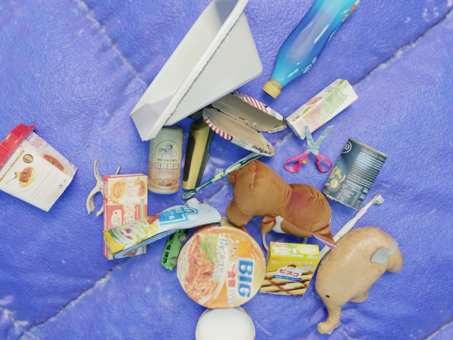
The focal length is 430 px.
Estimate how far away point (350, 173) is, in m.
0.743
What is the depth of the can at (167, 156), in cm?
77.2
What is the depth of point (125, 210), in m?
0.778
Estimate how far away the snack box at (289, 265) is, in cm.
79.6
